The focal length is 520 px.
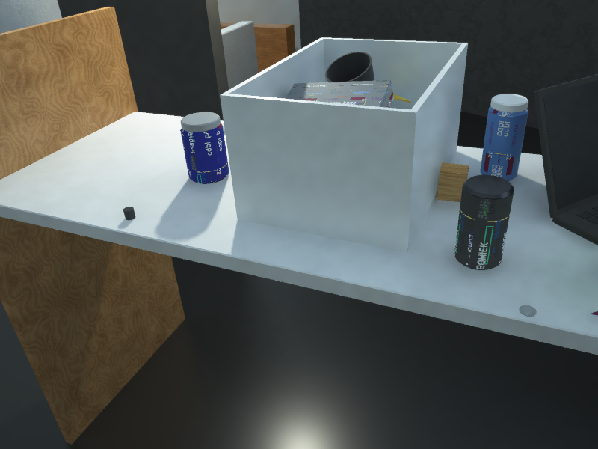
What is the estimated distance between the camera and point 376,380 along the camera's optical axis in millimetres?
1558

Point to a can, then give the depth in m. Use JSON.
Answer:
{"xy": [483, 221], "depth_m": 0.692}

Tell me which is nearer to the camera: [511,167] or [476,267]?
[476,267]

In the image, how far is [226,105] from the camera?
2.591ft

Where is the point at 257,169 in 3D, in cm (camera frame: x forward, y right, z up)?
(82.6, -6.6, 8.8)

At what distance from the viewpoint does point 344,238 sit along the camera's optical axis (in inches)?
32.34

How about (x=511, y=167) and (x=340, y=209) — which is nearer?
(x=340, y=209)

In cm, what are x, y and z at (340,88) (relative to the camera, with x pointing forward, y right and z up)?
(90.3, 7.3, 23.7)

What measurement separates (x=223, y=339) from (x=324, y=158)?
44.73 inches

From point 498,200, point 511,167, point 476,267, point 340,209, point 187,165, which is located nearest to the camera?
point 498,200

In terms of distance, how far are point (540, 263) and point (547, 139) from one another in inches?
7.85

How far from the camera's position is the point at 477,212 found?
0.690m

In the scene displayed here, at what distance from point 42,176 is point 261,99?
60.7 cm

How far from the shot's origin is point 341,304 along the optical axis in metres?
1.863

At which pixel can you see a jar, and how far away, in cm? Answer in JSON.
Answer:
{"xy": [504, 135], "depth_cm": 90.8}

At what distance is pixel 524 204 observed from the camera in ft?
2.902

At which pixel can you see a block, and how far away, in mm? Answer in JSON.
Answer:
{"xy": [451, 181], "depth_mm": 890}

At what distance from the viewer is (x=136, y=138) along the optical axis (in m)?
1.260

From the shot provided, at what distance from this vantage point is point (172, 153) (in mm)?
1171

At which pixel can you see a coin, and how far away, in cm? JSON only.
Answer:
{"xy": [528, 310], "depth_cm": 65.6}

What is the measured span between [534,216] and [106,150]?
92.2 centimetres
